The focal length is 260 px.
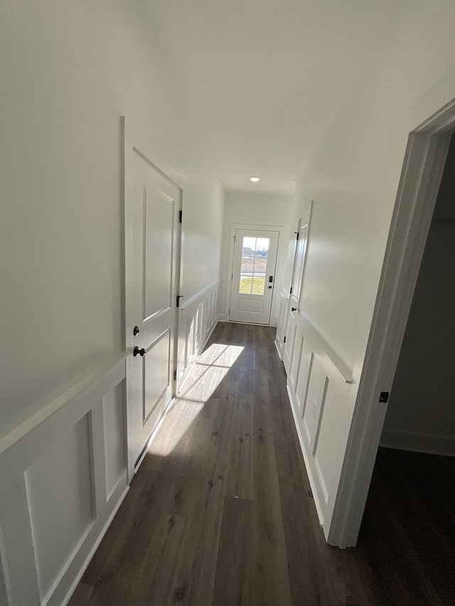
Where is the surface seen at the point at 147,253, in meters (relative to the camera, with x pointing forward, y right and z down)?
(1.57, -0.49, -0.30)

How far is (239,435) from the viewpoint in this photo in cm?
212

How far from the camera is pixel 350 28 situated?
1.22 meters

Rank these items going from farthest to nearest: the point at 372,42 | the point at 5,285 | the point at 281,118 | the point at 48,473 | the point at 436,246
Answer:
1. the point at 281,118
2. the point at 436,246
3. the point at 372,42
4. the point at 48,473
5. the point at 5,285

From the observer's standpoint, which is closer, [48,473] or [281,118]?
[48,473]

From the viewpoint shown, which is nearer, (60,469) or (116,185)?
(60,469)

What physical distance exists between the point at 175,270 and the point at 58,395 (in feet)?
4.66

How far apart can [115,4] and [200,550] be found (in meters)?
2.49

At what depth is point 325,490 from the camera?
4.78 feet

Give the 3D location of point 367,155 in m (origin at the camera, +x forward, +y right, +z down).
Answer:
(1.30, 0.71, -0.75)

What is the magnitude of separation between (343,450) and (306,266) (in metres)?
1.83

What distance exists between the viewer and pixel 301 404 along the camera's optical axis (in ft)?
7.30

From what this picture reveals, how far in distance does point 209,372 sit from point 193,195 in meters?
2.03

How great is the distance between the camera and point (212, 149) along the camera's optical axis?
2957mm

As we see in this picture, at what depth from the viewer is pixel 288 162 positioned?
3.16m

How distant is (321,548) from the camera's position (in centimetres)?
132

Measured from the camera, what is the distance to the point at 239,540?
1.33m

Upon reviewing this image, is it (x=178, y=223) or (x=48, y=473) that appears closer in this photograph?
(x=48, y=473)

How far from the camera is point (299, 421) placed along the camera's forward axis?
221cm

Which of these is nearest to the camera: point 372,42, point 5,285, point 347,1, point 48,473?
point 5,285

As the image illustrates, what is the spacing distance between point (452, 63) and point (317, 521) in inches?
82.4

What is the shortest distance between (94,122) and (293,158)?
262 cm

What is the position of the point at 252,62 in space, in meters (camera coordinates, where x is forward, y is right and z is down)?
(1.52, 0.15, -1.43)
